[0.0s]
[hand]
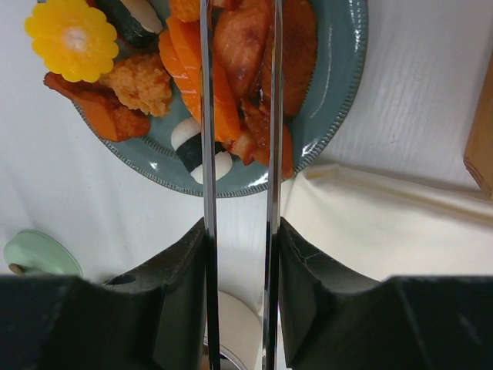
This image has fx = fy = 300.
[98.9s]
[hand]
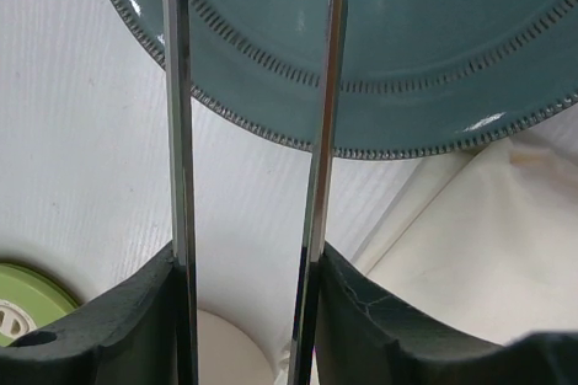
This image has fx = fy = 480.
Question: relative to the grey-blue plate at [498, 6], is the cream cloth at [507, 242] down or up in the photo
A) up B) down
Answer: B

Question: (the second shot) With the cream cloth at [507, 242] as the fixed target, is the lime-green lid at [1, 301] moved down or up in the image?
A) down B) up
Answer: B

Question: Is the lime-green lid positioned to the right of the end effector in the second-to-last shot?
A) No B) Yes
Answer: A

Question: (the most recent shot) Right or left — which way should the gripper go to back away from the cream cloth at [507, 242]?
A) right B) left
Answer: B

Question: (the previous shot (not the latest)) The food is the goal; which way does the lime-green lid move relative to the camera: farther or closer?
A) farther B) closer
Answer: B

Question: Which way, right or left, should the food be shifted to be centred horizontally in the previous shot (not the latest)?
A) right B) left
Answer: A

